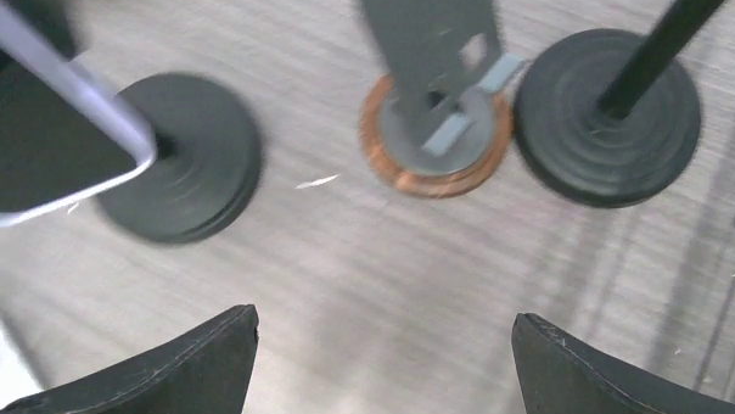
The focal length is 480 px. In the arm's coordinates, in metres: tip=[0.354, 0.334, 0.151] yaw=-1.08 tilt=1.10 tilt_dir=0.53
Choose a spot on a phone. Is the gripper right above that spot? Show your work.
Phone: at (74, 141)
Spot straight below the gripper: (400, 346)
Gap right in the picture ~ -0.109 m
Gap up in the picture ~ 0.063 m
Picture right, in the arm's axes = (cos(yaw), sin(yaw)) = (cos(-1.08), sin(-1.08)) = (0.471, -0.882)
Picture up, in the arm's axes = (-sin(yaw), cos(yaw)) = (0.882, 0.471)
Move = gap right * picture right + gap up * picture up = -0.109 * (0.471, -0.882) + 0.063 * (0.882, 0.471) = (0.004, 0.126) m
Goal = tip + move = (0.354, 0.334) + (0.004, 0.126) = (0.358, 0.460) m
Length of the move = sqrt(0.004**2 + 0.126**2) = 0.126 m
Lined up (within 0.02 m)? 0.126 >= 0.02, so no
